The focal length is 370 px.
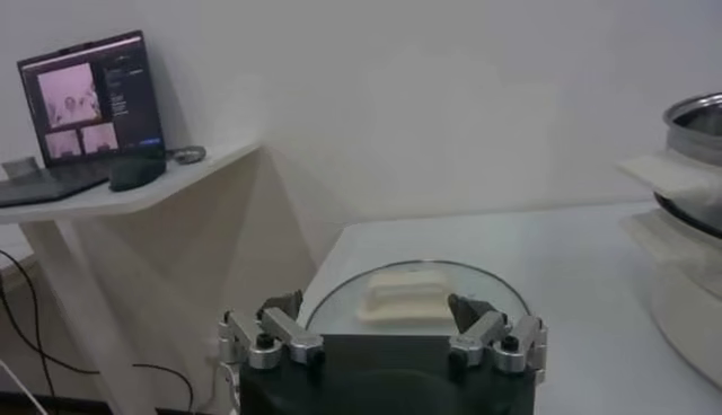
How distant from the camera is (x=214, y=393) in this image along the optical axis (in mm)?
1138

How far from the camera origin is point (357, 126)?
715 millimetres

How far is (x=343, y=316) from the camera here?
1.637 feet

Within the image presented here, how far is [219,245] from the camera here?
2.971 feet

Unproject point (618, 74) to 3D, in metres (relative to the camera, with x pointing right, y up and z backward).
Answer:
(0.406, 0.213, -0.583)

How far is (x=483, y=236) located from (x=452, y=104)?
238 millimetres

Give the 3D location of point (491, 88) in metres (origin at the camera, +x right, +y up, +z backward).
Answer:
(0.221, 0.207, -0.636)

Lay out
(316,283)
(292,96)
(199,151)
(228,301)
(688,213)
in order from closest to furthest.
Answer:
1. (688,213)
2. (316,283)
3. (199,151)
4. (292,96)
5. (228,301)

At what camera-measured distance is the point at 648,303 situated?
0.42 m

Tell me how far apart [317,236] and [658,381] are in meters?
0.63

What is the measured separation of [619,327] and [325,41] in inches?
24.35

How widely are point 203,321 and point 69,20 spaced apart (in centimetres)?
77.5

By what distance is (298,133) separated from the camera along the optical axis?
750 millimetres

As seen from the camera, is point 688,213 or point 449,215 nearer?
point 688,213

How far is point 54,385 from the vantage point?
132.7 centimetres

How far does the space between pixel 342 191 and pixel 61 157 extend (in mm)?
666

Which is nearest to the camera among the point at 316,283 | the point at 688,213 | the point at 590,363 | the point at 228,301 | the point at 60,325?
the point at 688,213

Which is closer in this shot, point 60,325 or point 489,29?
point 489,29

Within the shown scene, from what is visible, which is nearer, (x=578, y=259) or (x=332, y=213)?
(x=578, y=259)

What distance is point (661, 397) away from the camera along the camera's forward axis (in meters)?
0.32

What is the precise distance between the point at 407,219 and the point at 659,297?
0.44 m

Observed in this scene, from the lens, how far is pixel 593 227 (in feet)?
1.93

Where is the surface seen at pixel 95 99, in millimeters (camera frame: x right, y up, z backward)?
(-578, 236, -792)
